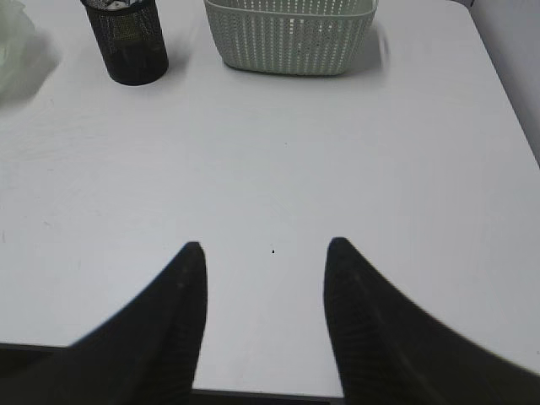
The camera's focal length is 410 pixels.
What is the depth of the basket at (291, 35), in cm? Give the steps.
True size ≈ 18.3 cm
Opposite edges: (213, 38), (364, 38)
Size in pixels = 364 − 213 = 151 px
Depth = focal length × true size ÷ size in pixels = 410 × 18.3 ÷ 151 = 49.7 cm
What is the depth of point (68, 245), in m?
0.380
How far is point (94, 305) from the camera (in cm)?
34.5
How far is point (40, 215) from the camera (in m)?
0.399
